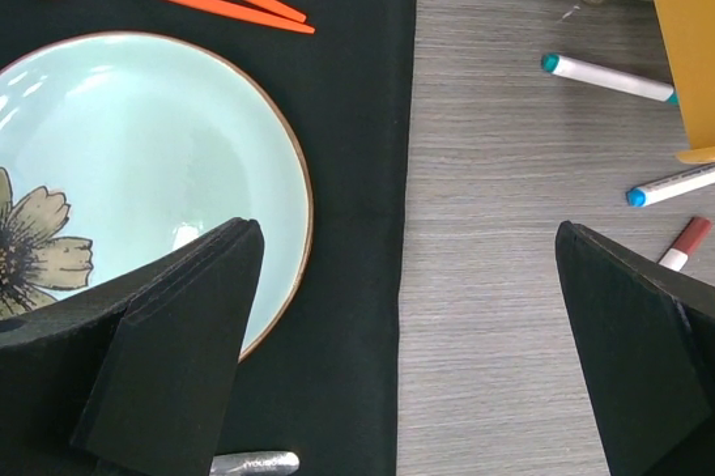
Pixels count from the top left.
To shove the teal-capped marker at (558, 66) toward the middle of the image, which side of it do you press on, left or right?
=> right
If the hand sits mid-frame, which side of it, right or left, has less room to spare because of the pale blue plate at (137, 131)?
=> left
